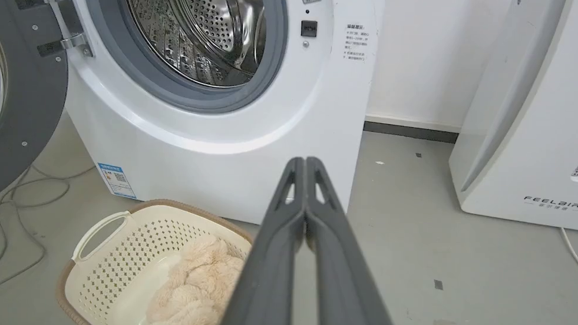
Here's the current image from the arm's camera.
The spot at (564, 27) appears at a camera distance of 41.7 cm.
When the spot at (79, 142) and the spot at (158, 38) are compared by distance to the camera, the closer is the spot at (158, 38).
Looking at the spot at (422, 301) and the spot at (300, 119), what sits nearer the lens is the spot at (300, 119).
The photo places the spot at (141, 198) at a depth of 75.0 cm.
